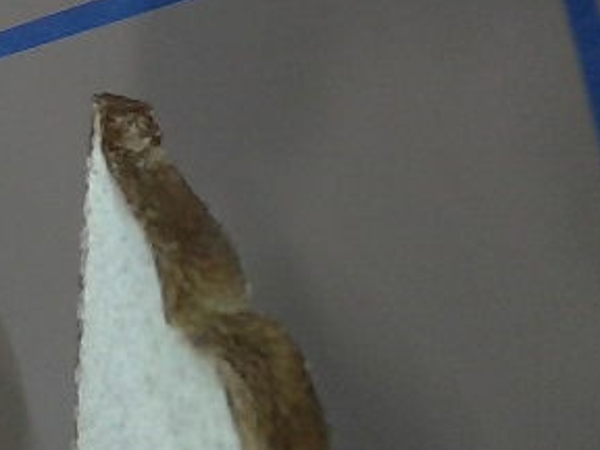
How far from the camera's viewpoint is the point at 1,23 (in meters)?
0.37

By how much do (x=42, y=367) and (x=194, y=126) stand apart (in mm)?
136

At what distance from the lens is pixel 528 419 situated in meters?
0.33

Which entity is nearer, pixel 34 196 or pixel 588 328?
pixel 588 328

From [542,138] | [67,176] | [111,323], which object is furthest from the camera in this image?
[67,176]

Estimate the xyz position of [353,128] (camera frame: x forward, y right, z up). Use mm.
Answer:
(327, 18, 33)

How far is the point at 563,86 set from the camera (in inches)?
11.69

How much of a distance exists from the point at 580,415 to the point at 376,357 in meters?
0.07

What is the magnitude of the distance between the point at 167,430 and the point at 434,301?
0.655 feet

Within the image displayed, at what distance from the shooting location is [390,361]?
0.35 meters

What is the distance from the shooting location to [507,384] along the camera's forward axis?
33.3cm

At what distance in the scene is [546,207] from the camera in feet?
1.02

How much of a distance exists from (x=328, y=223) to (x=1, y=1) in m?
0.16

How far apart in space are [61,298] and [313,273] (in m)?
0.12

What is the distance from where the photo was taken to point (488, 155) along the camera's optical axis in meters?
0.31

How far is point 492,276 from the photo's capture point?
0.32 m

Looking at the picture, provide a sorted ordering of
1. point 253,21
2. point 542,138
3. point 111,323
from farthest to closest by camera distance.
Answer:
point 253,21
point 542,138
point 111,323

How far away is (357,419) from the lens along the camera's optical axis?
1.181ft

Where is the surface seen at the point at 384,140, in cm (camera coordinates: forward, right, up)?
(32.4, 2.8, 2.8)

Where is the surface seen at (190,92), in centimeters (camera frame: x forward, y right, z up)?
(34.7, -4.0, 4.8)

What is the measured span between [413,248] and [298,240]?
42 millimetres

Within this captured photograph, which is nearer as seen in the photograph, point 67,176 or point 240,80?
point 240,80

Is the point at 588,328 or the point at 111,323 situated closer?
the point at 111,323
